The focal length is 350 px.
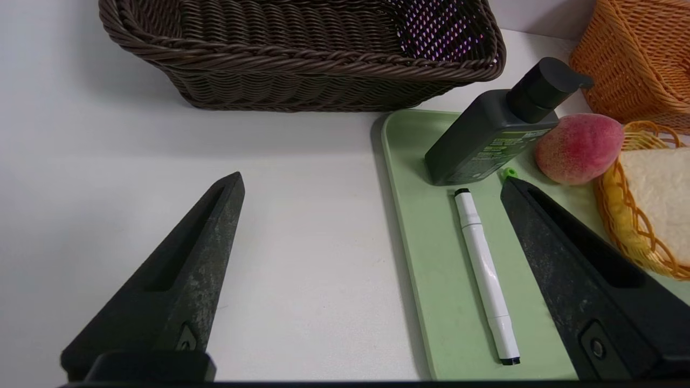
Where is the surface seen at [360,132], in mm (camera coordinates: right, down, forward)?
(16, -63, 343)

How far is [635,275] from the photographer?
0.262 feet

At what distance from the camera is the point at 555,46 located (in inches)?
20.02

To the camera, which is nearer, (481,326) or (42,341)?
(42,341)

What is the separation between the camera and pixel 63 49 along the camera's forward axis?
0.972ft

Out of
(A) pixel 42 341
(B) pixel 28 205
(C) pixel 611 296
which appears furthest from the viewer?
(B) pixel 28 205

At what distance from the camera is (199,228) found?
0.096 metres

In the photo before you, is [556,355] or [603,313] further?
[556,355]

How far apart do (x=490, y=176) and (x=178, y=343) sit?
35.1 cm

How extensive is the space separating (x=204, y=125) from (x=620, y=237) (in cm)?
41.7

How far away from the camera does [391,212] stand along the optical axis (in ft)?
1.034

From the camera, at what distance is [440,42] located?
0.346 metres

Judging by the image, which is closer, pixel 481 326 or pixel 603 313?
pixel 603 313

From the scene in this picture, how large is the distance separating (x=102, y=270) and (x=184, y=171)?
9.1cm

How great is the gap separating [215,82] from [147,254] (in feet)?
0.441

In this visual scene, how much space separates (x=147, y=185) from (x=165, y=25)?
136 mm

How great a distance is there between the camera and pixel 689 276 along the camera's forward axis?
329 millimetres

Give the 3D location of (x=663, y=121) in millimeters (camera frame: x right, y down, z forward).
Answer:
(414, -97, 446)

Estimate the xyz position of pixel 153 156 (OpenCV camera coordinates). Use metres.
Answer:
(-0.153, -0.032, 0.277)

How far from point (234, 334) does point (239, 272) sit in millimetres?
43

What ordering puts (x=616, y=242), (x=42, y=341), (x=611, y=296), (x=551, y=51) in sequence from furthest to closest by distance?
1. (x=551, y=51)
2. (x=616, y=242)
3. (x=42, y=341)
4. (x=611, y=296)

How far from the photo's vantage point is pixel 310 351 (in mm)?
249

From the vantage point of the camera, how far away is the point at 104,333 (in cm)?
6.5
